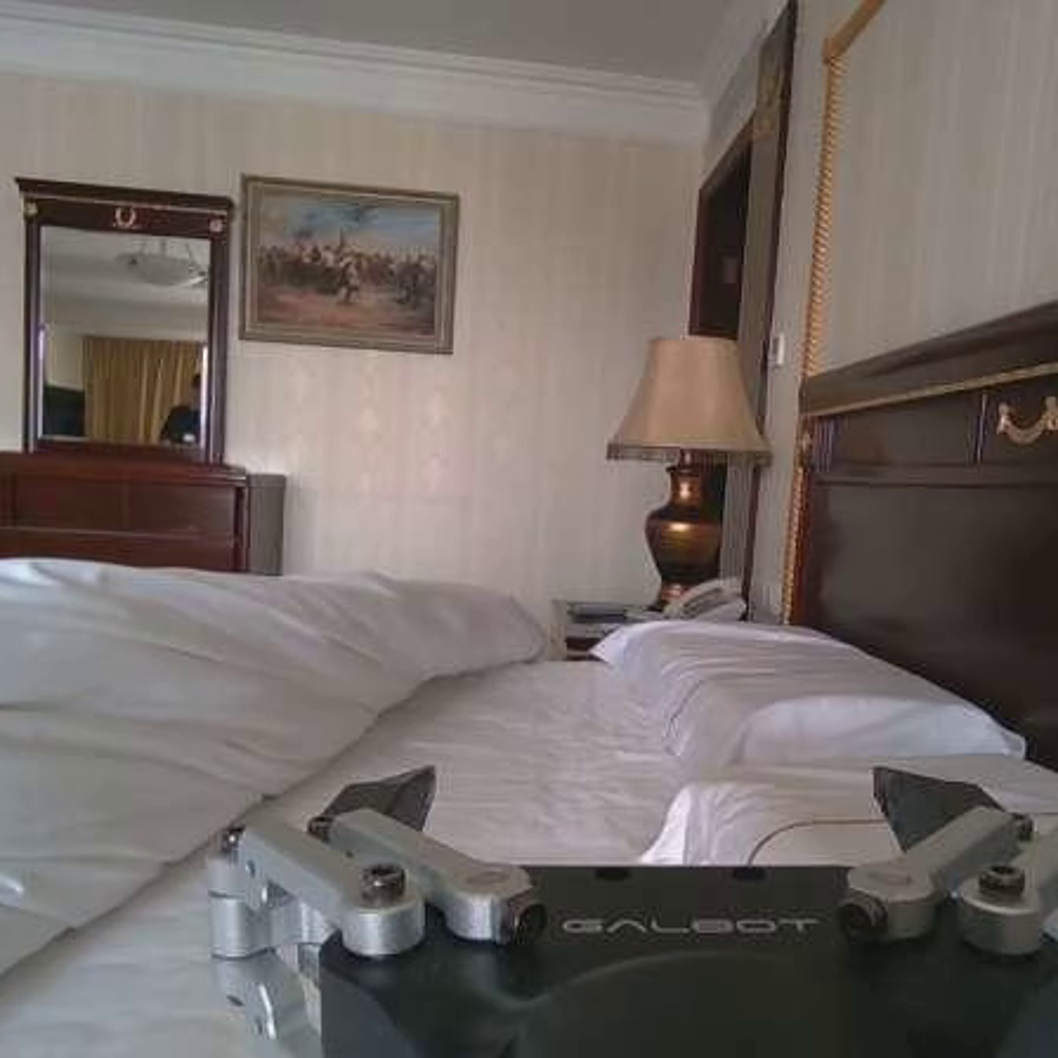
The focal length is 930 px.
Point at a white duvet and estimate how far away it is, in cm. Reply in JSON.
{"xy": [74, 719], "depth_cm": 69.9}
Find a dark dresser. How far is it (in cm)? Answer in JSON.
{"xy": [5, 506], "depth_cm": 305.6}
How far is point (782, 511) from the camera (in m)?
2.347
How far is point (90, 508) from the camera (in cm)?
309.4
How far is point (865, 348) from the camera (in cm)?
187.0
